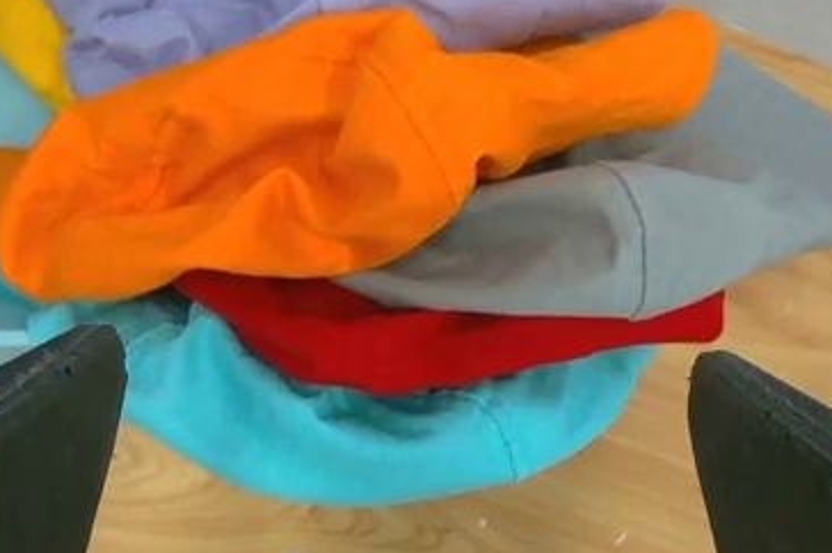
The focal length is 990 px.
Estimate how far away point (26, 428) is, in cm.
11.3
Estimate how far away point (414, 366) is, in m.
0.312
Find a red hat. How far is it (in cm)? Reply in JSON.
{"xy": [428, 339], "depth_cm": 31.5}
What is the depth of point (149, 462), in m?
0.412
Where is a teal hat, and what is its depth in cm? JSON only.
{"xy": [382, 426], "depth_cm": 31.1}
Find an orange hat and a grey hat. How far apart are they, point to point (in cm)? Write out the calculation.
Orange hat: pixel (312, 151), depth ~ 31.5 cm
Grey hat: pixel (666, 206), depth ~ 31.0 cm
Offset in the image plane ~ 11.3 cm
Depth offset = 31.5 - 31.0 = 0.5 cm
Total distance = sqrt(offset in the image plane**2 + depth offset**2) = sqrt(11.3**2 + 0.5**2) = 11.3 cm
